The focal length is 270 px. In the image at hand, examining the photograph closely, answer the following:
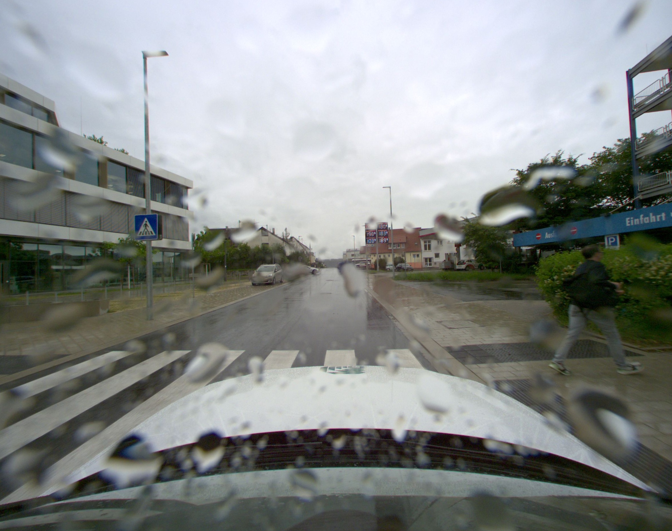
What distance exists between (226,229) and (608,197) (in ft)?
227

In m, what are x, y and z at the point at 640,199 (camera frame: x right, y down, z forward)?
(25.07, -5.40, 22.33)

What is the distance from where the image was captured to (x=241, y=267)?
55.2m

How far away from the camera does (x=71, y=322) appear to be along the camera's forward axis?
8.33 metres

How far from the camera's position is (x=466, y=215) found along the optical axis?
24.1 metres

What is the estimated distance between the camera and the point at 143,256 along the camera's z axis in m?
22.2

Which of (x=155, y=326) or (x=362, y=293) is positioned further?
(x=362, y=293)

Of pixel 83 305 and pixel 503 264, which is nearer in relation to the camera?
pixel 83 305

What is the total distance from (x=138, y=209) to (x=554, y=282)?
37.0 metres

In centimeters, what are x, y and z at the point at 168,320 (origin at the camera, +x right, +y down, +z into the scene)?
(-486, 157, 800)

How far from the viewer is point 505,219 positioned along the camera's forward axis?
85.5 ft

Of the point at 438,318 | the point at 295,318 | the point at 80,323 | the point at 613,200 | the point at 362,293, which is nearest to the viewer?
the point at 438,318

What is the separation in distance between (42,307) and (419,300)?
12.3 metres

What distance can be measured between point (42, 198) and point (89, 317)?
22.5 meters

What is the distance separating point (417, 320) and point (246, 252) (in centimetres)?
5139

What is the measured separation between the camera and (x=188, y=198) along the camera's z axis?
8.45 metres

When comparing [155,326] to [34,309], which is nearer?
[155,326]

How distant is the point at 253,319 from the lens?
25.6 feet

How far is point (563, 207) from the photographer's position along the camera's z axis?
2216 cm

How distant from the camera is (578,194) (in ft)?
70.0

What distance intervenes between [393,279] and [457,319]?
16.8 metres

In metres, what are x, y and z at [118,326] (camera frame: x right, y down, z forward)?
(-5.69, 1.57, 7.26)

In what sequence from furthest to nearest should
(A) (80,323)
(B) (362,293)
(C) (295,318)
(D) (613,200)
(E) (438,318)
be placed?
(B) (362,293) > (D) (613,200) > (A) (80,323) > (C) (295,318) > (E) (438,318)
